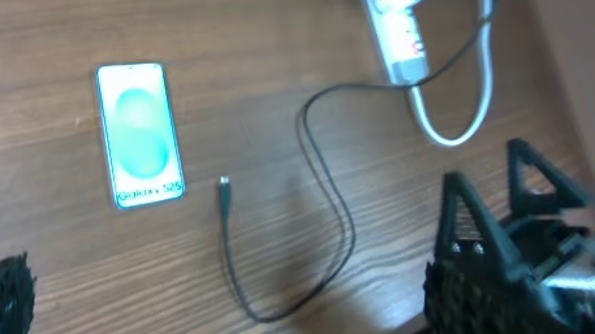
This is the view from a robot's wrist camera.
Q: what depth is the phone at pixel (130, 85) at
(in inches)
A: 17.1in.
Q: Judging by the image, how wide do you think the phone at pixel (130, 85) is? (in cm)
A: 7.3cm.
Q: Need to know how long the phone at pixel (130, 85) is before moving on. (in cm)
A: 14.5cm.
